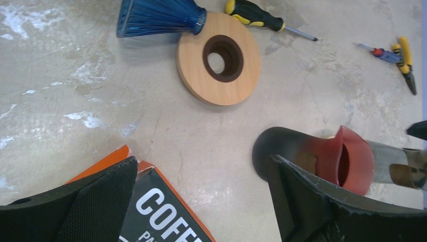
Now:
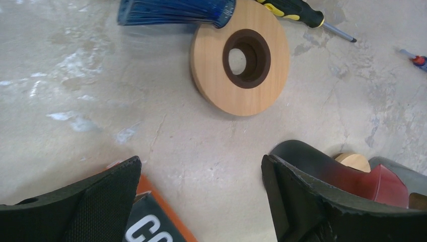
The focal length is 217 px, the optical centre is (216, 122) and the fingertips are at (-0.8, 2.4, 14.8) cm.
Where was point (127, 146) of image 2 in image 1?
[131, 139]
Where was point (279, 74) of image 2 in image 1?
[252, 69]
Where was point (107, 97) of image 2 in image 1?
[111, 98]
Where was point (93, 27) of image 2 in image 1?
[97, 44]
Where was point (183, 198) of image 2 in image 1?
[183, 184]
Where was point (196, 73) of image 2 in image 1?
[183, 74]
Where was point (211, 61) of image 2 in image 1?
[193, 62]
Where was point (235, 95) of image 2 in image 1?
[217, 88]
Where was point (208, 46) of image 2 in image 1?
[189, 51]
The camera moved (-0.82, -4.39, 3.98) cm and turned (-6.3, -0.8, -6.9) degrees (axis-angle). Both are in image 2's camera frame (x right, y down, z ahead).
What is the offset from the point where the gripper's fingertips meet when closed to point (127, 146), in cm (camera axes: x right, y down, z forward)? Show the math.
In image 1: (131, 139)
Lens distortion: small
Corrected for the turn = (131, 139) rotated by (6.3, 0.8, 6.9) degrees = (134, 105)
Shift in y = 105 − 146 = -41 px
Pixels from centre = 105 − 122 = -17 px
Depth = (focal length × move down − pixels from centre × move ahead) / shift = (217 × (-4.39) − (-17) × 3.98) / (-41) = (-952.63 − (-67.66)) / (-41) = -884.97 / (-41) = 21.6 cm
Right of the camera = (x − centre x) × depth / focal length = (127 − 216) × 21.6 / 217 = -8.9 cm
Down from the camera = (y − centre y) × depth / focal length = (146 − 122) × 21.6 / 217 = 2.4 cm
From the fingertips = (right, down, depth) − fingertips = (-8.9, 2.4, 21.6) − (-0.8, 2.4, 14.8) = (-8.1, 0.0, 6.8) cm
Between the fingers? no
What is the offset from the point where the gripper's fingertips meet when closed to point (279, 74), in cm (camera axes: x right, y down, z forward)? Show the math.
In image 1: (252, 69)
Lens distortion: small
Corrected for the turn = (252, 69) rotated by (6.3, 0.8, 6.9) degrees = (264, 48)
Shift in y = 48 − 74 = -26 px
Pixels from centre = 48 − 122 = -74 px
Depth = (focal length × move down − pixels from centre × move ahead) / shift = (217 × (-4.39) − (-74) × 3.98) / (-26) = (-952.63 − (-294.52)) / (-26) = -658.11 / (-26) = 25.3 cm
Right of the camera = (x − centre x) × depth / focal length = (279 − 216) × 25.3 / 217 = 7.3 cm
Down from the camera = (y − centre y) × depth / focal length = (74 − 122) × 25.3 / 217 = -5.6 cm
From the fingertips = (right, down, depth) − fingertips = (7.3, -5.6, 25.3) − (-0.8, 2.4, 14.8) = (8.1, -8.0, 10.5) cm
Between the fingers? no
